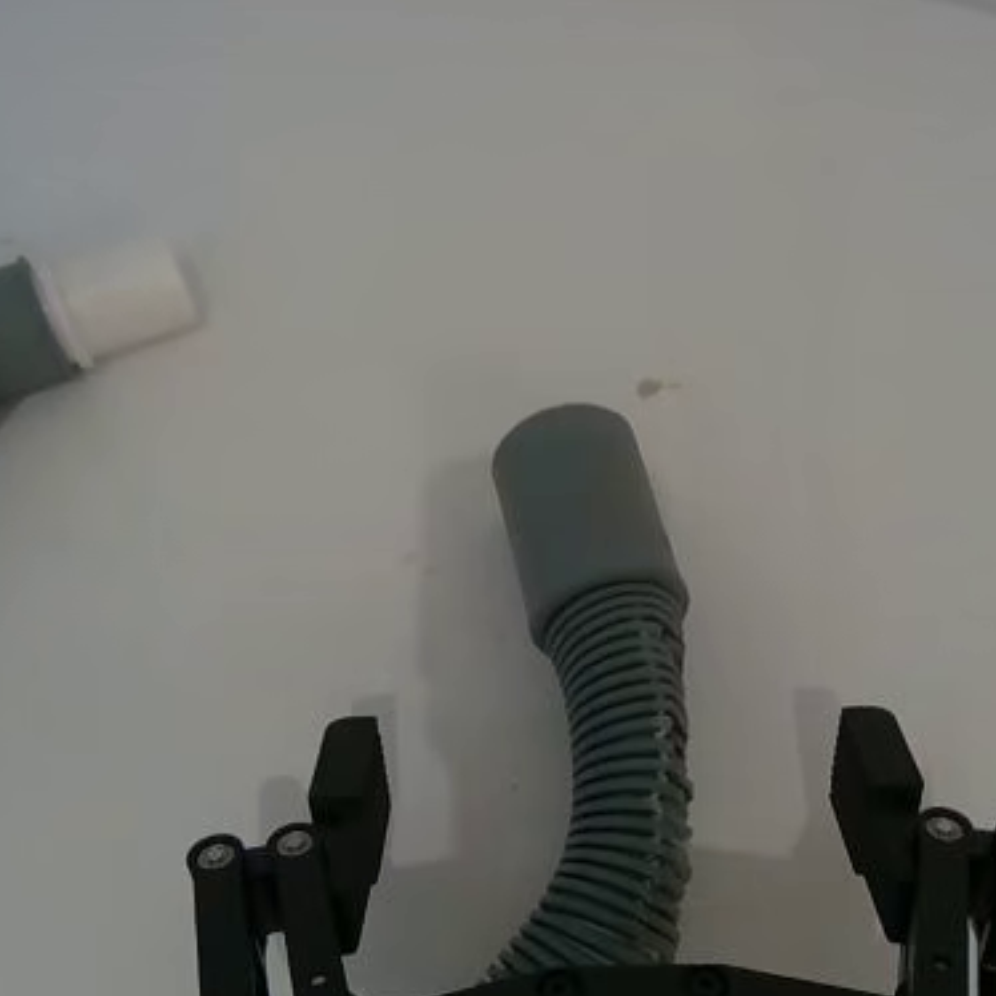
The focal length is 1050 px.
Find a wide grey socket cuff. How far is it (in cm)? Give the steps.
Pixel: (579, 515)
Endpoints: (506, 533), (655, 491)
Span in pixels = √((655 - 506)² + (533 - 491)²) = 155 px
Real span ≈ 2.4 cm
Depth = focal length · real span / span in pixels = 1050 · 2.4 / 155 = 16.3 cm
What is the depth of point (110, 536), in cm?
18.9
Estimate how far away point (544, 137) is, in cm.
22.9
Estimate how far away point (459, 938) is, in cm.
15.6
